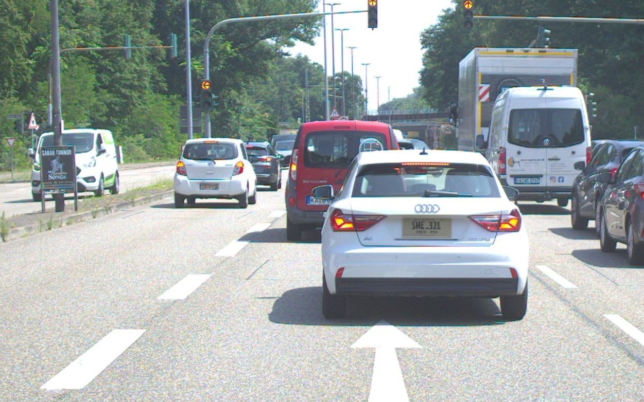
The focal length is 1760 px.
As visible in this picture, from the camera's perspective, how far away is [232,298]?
16480mm

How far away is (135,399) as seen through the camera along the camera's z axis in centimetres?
1027

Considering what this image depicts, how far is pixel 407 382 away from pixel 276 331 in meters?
2.94

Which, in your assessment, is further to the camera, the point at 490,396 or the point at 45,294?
the point at 45,294

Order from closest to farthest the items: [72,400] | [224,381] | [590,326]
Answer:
[72,400]
[224,381]
[590,326]

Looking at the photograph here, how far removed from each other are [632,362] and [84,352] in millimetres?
3793

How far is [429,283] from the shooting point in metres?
14.0

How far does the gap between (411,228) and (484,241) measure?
590 millimetres

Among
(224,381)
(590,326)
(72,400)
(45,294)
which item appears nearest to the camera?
(72,400)

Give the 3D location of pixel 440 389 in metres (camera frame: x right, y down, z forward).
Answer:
(0.71, 1.12, 10.51)

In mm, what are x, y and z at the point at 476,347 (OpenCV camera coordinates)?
(1128, 1057, 12827)

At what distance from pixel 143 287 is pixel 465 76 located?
27670mm

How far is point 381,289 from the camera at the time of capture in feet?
46.1

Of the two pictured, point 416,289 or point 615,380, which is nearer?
point 615,380

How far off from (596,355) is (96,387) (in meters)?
3.65

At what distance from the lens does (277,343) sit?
13.0 meters

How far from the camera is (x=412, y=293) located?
14025 mm

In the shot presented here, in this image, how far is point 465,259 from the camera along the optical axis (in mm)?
13976

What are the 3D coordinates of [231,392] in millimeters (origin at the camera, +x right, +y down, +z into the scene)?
(-537, 1129, 10510)

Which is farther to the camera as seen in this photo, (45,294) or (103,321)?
(45,294)

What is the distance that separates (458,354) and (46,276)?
24.8 ft

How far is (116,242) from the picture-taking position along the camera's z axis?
80.7 feet

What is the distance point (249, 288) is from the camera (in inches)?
697
